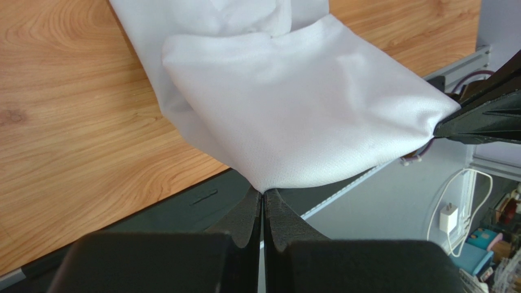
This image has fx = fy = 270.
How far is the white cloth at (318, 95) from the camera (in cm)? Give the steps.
Real span: about 24.4 cm
Edge pixels: (156, 95), (444, 95)
Span in the image = 444 - 156 = 288 px
Depth = focal length * real span / span in the image = 270 * 24.4 / 288 = 22.9 cm
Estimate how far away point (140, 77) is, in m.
0.232
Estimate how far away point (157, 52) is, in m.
0.221
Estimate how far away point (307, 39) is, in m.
0.261
